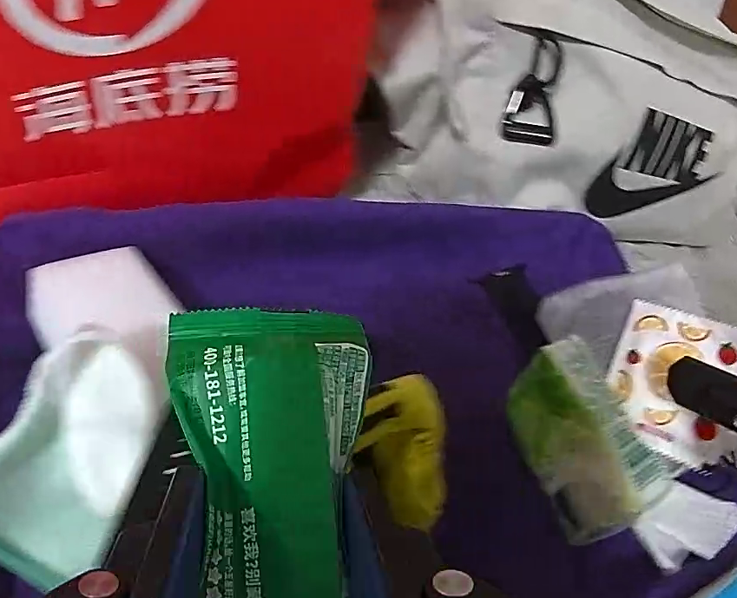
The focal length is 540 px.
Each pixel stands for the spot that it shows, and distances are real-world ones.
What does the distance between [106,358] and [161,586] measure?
3.70 inches

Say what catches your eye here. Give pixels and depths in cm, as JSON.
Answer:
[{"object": "pale green cloth", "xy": [55, 465], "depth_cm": 14.0}, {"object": "white sponge block", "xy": [100, 291], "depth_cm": 19.5}, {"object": "green snack packet", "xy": [272, 526], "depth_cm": 10.5}, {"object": "purple towel", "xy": [299, 265], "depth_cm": 26.3}]

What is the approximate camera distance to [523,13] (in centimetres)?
25.1

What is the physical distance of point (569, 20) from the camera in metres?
0.251

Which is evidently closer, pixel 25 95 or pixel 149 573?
pixel 149 573

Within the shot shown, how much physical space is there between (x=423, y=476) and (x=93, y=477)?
10.6 centimetres

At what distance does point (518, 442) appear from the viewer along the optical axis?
223 mm

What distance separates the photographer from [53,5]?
158 millimetres

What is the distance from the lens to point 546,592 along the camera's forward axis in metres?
0.186

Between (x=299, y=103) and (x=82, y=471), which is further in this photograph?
(x=299, y=103)

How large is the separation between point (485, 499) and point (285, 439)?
0.410 feet

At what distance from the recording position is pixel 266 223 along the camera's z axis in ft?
0.822

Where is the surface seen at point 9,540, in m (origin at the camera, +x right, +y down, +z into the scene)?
(-0.116, 0.079, 0.133)

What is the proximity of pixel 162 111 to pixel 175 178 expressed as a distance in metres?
0.039

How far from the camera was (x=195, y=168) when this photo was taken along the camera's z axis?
245 mm

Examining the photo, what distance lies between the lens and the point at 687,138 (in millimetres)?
298

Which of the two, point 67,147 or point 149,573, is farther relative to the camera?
point 67,147

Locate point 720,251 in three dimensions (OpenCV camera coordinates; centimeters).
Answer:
(31.2, -4.8, 39.3)
